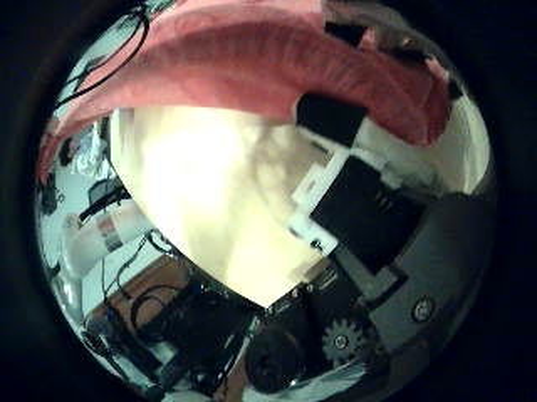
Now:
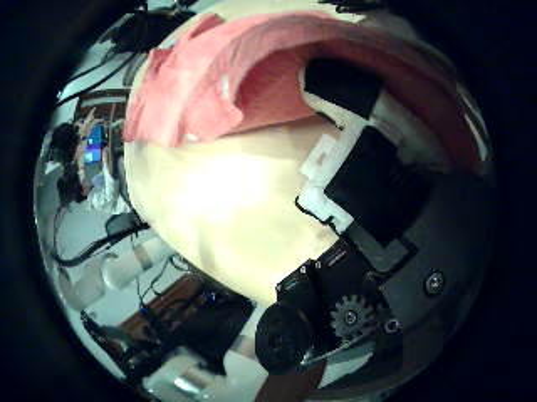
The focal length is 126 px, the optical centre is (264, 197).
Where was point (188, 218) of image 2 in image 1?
[178, 149]
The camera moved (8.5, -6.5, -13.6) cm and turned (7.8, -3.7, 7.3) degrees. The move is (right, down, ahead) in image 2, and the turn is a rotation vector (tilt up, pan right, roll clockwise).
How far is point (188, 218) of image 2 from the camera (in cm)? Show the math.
Match in image 1: (178, 149)
Lens distortion: too large to triangulate
Depth ≈ 24.1 cm
